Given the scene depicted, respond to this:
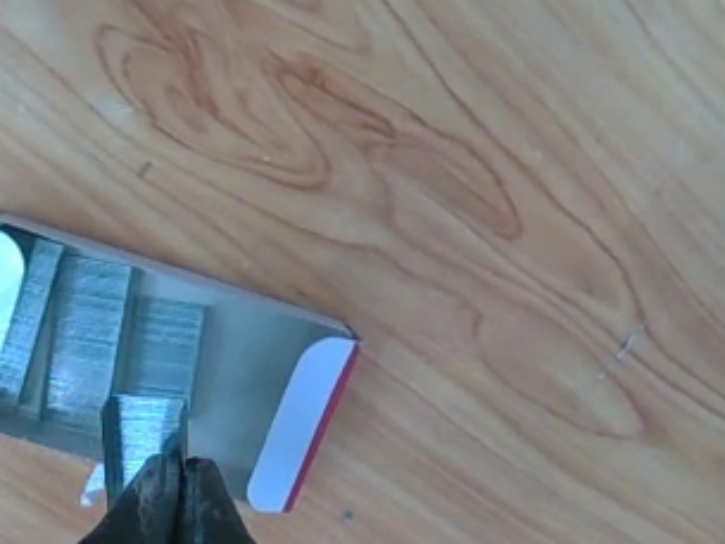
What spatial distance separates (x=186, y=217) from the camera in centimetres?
16.6

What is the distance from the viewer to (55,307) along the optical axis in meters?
0.162

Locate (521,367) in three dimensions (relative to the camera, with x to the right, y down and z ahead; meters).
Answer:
(0.031, 0.019, 0.187)

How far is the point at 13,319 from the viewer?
0.512 ft

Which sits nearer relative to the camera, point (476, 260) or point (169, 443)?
point (169, 443)

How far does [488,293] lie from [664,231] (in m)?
0.034

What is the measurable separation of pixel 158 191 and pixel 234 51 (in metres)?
0.027

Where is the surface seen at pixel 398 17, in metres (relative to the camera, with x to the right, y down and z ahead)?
(0.005, -0.042, 0.162)

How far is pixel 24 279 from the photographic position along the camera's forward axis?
154 millimetres

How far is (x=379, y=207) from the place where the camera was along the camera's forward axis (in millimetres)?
172

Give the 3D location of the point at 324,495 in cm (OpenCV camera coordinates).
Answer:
(-0.8, 4.6, 18.8)

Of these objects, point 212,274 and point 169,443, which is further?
point 212,274

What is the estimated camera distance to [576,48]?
16.9 centimetres

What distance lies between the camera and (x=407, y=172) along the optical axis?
17.1 cm

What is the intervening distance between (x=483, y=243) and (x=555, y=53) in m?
0.035

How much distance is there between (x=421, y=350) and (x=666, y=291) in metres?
0.048

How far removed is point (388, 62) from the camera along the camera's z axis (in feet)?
0.538

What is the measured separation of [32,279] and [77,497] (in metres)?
0.050

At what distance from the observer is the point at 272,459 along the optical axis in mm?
176

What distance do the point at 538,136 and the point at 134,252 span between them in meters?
0.075
